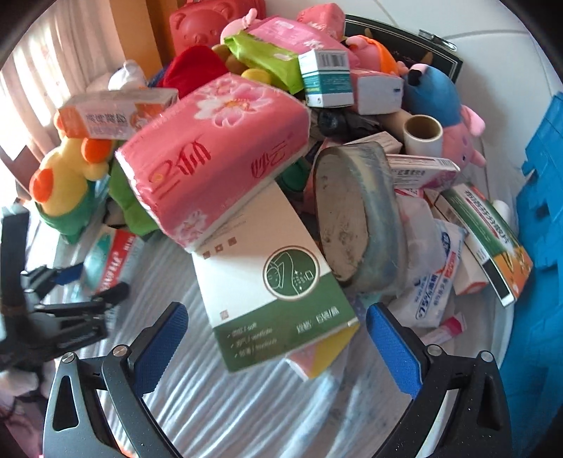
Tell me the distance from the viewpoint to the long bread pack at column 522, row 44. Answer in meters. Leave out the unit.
no long bread pack in view
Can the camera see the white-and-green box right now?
yes
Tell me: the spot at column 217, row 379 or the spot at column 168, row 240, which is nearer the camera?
spot at column 217, row 379
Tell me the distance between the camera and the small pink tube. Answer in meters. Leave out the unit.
0.157
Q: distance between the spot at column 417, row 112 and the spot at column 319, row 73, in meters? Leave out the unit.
0.188
